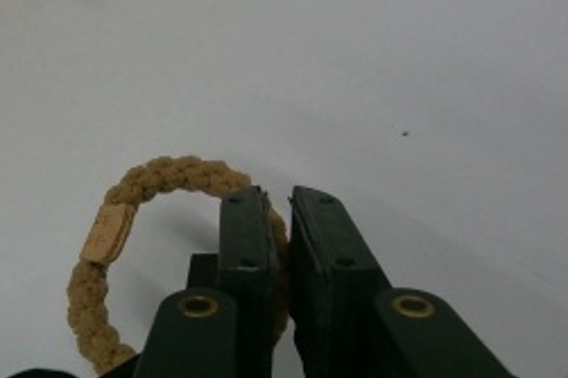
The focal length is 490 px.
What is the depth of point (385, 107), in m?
0.164
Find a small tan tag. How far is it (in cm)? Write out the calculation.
Pixel: (116, 213)
Opposite edges: (97, 260), (121, 204)
Size in pixels = sqrt((121 - 97)^2 + (260 - 204)^2) = 61 px
True size: about 1.3 cm
Depth = focal length * true size / size in pixels = 490 * 1.3 / 61 = 10.4 cm
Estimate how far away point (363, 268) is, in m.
0.075
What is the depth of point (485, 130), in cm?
15.6
